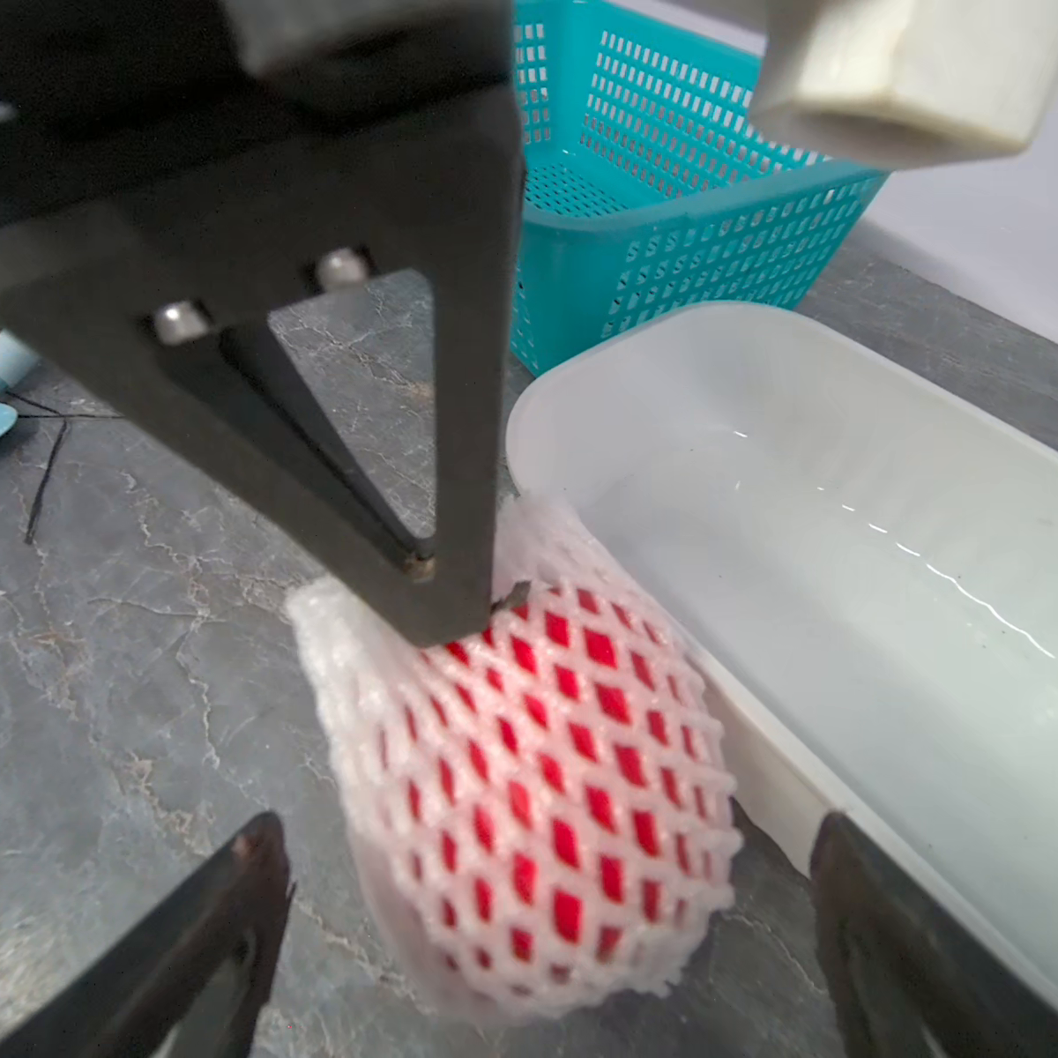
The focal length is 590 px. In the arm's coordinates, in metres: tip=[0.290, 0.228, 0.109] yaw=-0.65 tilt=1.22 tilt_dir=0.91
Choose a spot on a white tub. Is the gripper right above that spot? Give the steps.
White tub: at (977, 639)
Spot straight below the gripper: (546, 852)
Error right in the picture ≈ 0.167 m
Error up in the picture ≈ 0.097 m
Picture right, in the arm's axes = (cos(yaw), sin(yaw)) = (cos(-0.65), sin(-0.65)) = (0.796, -0.605)
Picture up, in the arm's axes = (-sin(yaw), cos(yaw)) = (0.605, 0.796)
Move = error right × picture right + error up × picture up = 0.167 × (0.796, -0.605) + 0.097 × (0.605, 0.796) = (0.192, -0.024) m
New position = tip + move = (0.290, 0.228) + (0.192, -0.024) = (0.482, 0.204) m
Distance to move = √(0.192² + (-0.024)²) = 0.193 m
Lined up (within 0.02 m)? 0.193 ≥ 0.02, so no
